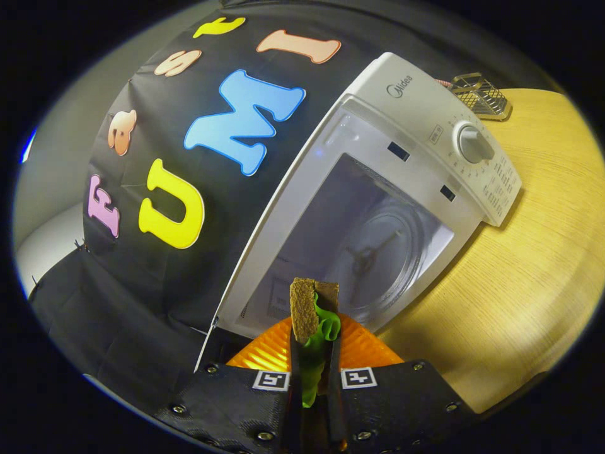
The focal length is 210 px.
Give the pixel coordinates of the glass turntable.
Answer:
[385, 252]

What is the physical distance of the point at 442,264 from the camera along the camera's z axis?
214mm

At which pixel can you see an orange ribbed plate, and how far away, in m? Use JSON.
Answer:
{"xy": [363, 349], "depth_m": 0.081}

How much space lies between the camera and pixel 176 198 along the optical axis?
623mm

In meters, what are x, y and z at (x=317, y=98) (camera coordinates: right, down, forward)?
(0.036, -0.435, 0.493)

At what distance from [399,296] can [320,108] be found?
0.575 metres

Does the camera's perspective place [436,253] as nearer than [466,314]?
No

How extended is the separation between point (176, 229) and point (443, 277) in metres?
0.794

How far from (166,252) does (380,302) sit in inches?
31.23

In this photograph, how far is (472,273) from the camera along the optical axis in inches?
7.10

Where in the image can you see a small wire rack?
(481, 94)

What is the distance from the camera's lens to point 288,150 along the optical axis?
0.560 meters

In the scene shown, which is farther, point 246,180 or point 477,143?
point 246,180

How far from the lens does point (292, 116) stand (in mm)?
520

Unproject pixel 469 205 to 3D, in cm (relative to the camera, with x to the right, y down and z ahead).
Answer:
(18.2, -3.0, 17.1)

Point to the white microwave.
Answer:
(410, 113)

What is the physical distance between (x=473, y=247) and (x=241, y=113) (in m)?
0.664

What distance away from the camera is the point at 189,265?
0.709m

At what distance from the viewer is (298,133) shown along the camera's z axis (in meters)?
0.540

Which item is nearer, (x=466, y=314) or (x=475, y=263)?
(x=466, y=314)

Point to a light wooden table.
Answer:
[536,265]

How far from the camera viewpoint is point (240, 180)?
59.6cm

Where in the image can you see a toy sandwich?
(309, 315)
